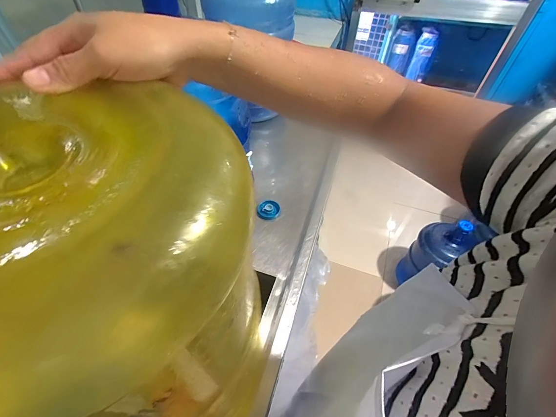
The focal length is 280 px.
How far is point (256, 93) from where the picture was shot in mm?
263

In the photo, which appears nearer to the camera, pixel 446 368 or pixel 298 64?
pixel 446 368

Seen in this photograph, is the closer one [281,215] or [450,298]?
[450,298]

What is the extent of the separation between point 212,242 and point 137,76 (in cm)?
15.0

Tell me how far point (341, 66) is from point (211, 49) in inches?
4.98

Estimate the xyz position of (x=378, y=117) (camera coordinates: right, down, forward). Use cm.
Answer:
(10.1, -9.3, 29.0)

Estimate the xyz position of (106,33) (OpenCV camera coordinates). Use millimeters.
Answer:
(-117, -119, 188)

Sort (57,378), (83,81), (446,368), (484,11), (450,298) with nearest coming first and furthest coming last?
(57,378) → (83,81) → (446,368) → (450,298) → (484,11)

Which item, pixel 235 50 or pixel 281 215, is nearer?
pixel 235 50

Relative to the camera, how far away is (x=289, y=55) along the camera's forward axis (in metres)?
0.25

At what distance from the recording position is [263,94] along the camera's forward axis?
0.872 ft

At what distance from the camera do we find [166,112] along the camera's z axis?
0.603ft

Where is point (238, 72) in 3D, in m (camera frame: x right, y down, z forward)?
(-0.034, -0.116, 0.238)

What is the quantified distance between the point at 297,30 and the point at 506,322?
1.73 m

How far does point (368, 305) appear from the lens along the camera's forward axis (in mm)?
1535

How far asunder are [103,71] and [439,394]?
1.102 ft

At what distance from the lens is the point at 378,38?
2.26 m

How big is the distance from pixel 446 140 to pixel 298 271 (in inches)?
16.14

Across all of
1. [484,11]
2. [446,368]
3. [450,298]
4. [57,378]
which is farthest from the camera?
[484,11]

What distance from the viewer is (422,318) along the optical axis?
10.51 inches

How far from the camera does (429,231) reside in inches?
51.67

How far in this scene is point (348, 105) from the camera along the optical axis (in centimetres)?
28.4

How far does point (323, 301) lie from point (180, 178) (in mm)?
1489
